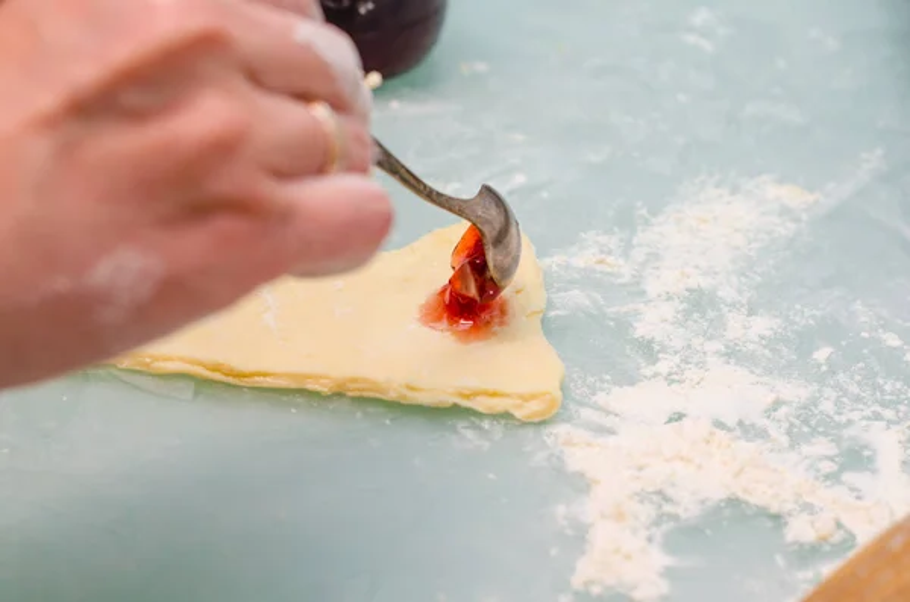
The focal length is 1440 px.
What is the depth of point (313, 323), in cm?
44.5
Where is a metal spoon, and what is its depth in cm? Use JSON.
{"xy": [470, 211], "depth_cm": 42.8}
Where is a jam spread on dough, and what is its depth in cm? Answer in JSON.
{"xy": [467, 294], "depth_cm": 44.4}
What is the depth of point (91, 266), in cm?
30.1
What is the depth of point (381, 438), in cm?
42.0
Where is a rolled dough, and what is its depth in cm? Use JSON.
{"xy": [373, 338], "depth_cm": 44.1}
